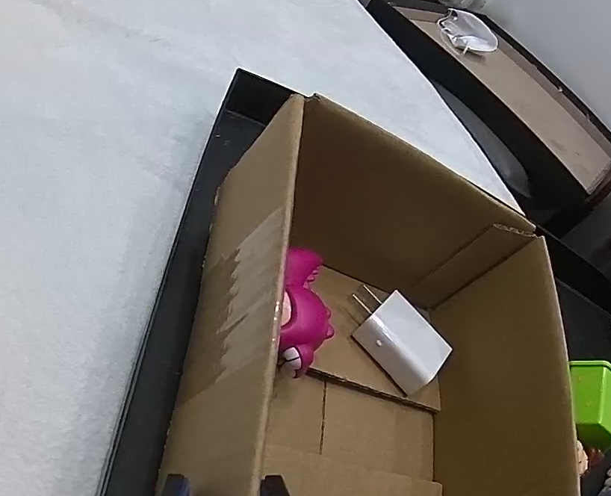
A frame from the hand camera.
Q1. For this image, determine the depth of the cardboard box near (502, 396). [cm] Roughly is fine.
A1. 26

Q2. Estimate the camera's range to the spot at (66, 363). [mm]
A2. 222

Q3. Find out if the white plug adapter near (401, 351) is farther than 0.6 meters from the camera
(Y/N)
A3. N.

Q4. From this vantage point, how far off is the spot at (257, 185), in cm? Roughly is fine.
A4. 22

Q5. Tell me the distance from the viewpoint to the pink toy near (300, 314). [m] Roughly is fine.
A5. 0.24

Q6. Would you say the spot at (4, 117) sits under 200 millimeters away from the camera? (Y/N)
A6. N.

